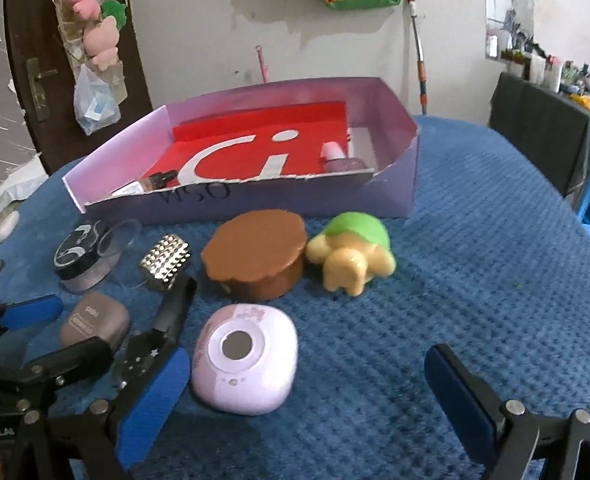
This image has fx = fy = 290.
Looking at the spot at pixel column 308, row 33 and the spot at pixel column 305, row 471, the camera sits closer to the spot at pixel column 305, row 471.
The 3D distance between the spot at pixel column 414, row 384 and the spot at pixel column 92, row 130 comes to 1222 mm.
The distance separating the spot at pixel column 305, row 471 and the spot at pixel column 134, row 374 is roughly 86 mm.
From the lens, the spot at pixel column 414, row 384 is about 106 mm away.
